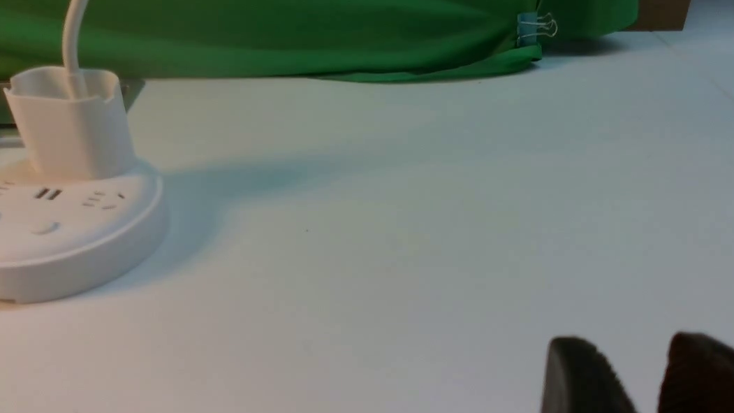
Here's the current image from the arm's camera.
1. What is the depth value of the spot at pixel (506, 302) (cm)? No need to be exact.
34
2. How far is the spot at pixel (299, 168) from where the picture was taken (cm)? No need to be exact.
47
3. Measure the spot at pixel (536, 15) to the spot at pixel (506, 302), straight line. Measure in cm. No need to be exact.
37
4. State how much farther from the camera the spot at pixel (510, 259) is than the spot at pixel (507, 372). Measure in cm. No need to be exact.
7
